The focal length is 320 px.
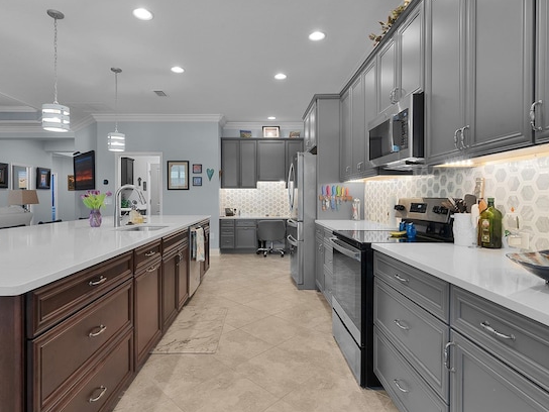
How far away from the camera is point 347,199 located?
4.00m

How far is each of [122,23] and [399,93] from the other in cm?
274

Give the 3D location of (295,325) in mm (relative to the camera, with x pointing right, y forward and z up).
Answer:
(193, 3002, -1127)

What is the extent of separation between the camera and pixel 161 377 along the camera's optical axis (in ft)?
6.91

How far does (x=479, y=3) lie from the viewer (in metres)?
1.51

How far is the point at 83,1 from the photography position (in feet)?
9.05

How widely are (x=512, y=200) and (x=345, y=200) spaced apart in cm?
233

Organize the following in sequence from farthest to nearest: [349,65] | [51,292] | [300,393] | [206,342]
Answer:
[349,65], [206,342], [300,393], [51,292]

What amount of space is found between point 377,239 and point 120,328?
1696 mm

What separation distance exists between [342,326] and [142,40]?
3538 millimetres

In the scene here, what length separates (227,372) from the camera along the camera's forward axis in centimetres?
218

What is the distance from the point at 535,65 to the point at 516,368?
1.08 metres

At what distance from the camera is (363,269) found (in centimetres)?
203

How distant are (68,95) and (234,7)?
3960 mm

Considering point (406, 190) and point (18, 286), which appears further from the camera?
point (406, 190)

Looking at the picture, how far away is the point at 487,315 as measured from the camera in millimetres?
1041

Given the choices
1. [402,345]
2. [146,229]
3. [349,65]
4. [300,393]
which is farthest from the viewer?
[349,65]

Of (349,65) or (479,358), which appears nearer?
(479,358)

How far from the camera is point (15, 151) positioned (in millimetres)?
8057

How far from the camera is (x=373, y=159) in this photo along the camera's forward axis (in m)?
2.71

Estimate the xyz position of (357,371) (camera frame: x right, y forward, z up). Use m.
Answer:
(0.54, 2.07, -1.07)

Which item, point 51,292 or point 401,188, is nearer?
point 51,292

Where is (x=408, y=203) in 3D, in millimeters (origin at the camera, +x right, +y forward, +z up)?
(1145, 2742, 22)
